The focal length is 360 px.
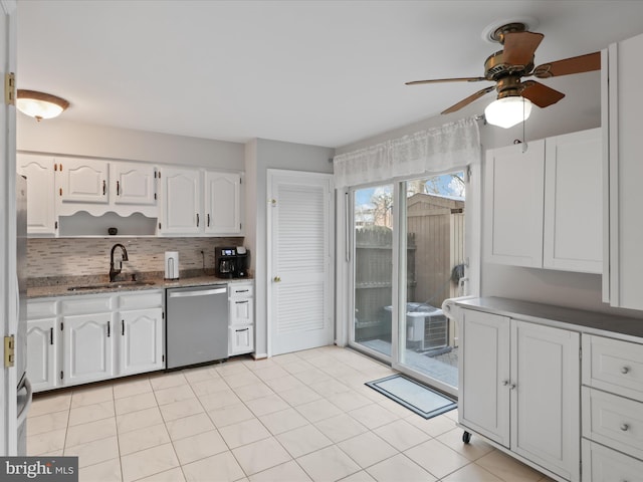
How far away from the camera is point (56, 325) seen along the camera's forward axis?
3168 millimetres

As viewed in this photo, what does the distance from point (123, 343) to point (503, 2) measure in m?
3.86

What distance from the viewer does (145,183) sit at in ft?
12.3

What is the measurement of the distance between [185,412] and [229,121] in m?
2.58

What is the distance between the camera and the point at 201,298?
376 cm

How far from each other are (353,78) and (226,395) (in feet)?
9.16

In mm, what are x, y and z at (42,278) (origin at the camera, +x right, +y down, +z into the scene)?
(-2710, 366, 3518)

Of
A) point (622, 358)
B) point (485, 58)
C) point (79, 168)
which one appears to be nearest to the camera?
point (622, 358)

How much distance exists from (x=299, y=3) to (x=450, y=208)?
2.17 m

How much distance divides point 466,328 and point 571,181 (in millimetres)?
1107

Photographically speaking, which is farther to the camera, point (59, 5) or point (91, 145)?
point (91, 145)

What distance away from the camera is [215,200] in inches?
162

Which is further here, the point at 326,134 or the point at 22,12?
the point at 326,134

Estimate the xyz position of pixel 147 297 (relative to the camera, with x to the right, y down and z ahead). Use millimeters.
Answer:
(-1708, 556, 3545)

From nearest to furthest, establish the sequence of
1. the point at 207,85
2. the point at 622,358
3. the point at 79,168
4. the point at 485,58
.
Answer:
the point at 622,358, the point at 485,58, the point at 207,85, the point at 79,168

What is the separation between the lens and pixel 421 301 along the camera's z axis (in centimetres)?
358

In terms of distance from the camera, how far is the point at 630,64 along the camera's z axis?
1443 mm

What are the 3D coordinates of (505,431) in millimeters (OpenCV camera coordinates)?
(1123, 1159, 2203)

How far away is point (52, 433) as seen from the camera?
259cm

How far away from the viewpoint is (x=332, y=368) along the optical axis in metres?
3.84

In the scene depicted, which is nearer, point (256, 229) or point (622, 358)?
point (622, 358)

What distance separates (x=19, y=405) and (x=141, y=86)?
84.6 inches

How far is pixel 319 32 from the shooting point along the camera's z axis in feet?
6.30
